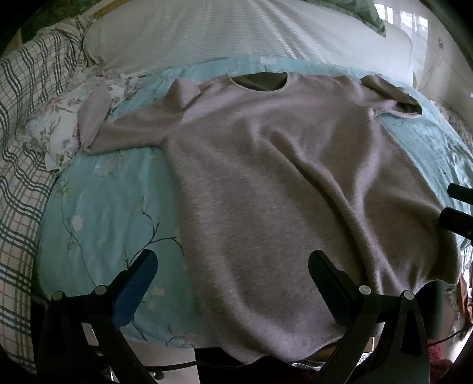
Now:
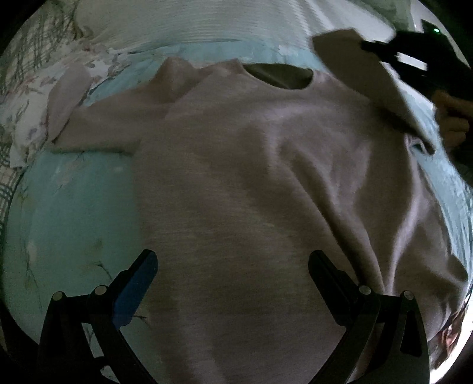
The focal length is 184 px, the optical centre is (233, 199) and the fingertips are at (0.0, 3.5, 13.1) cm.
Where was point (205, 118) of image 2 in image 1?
[209, 119]
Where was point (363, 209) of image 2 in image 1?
[327, 160]
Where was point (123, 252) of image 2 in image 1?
[165, 218]
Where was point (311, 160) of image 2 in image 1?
[284, 135]
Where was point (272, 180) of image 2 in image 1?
[257, 149]
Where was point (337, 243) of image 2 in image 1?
[307, 181]
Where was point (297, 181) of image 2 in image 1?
[274, 148]
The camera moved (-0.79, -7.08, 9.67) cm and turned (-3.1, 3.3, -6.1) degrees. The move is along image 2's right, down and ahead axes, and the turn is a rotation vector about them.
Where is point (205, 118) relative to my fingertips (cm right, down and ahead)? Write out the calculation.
Same point in image 1: (209, 119)
Lens distortion: too large to triangulate
Estimated depth ≈ 21.6 cm
Right of the camera ≈ -3.6 cm
Down from the camera ≈ -10.3 cm
Offset = (right, down, depth) - fingertips = (-3.6, -10.3, 21.6) - (0.0, 3.5, 13.1) = (-3.6, -13.8, 8.5) cm
If I closed now, would that point be between the fingertips? no
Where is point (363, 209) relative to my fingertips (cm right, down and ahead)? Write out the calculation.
Same point in image 1: (327, 160)
Lens distortion: too large to triangulate
Estimated depth ≈ 15.5 cm
Right of the camera ≈ 13.4 cm
Down from the camera ≈ 1.0 cm
Offset = (right, down, depth) - fingertips = (13.4, 1.0, 15.5) - (0.0, 3.5, 13.1) = (13.4, -2.5, 2.4) cm
If I closed now, would that point be between the fingertips? no
